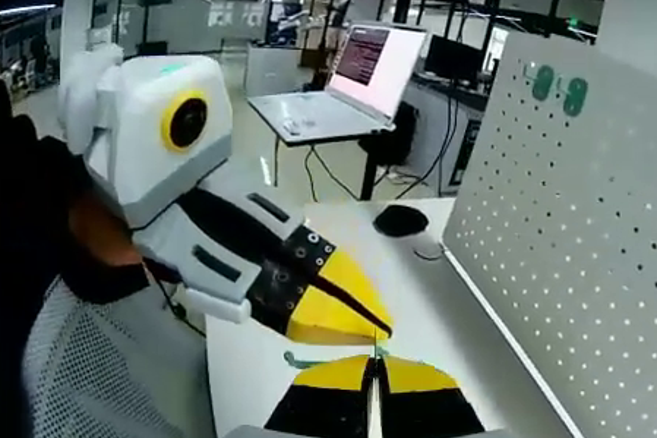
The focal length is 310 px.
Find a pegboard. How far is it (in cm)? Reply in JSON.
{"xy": [634, 235], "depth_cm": 21.7}
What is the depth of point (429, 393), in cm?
7.6
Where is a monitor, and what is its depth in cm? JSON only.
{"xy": [373, 69], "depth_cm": 72.3}
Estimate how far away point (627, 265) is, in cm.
22.3
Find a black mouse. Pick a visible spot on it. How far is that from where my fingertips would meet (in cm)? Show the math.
Where the fingertips would meet: pixel (397, 336), depth: about 12.8 cm
Black mouse: pixel (400, 220), depth: about 56.6 cm
Forward = object depth - fingertip depth = 56.6 - 12.8 = 43.8 cm
Right of the fingertips: about 4.1 cm
Down from the fingertips: about -3.6 cm
Distance = sqrt(forward^2 + right^2 + down^2) = sqrt(43.8^2 + 4.1^2 + (-3.6)^2) = 44.1 cm
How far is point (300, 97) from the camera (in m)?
0.823
